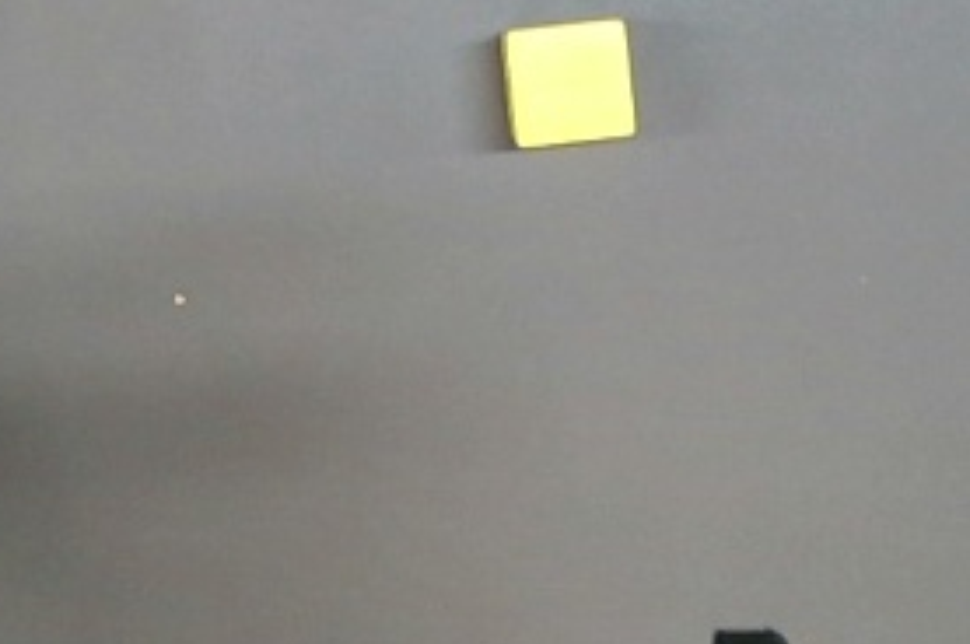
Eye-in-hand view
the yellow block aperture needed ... 5.0 centimeters
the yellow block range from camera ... 57.3 centimeters
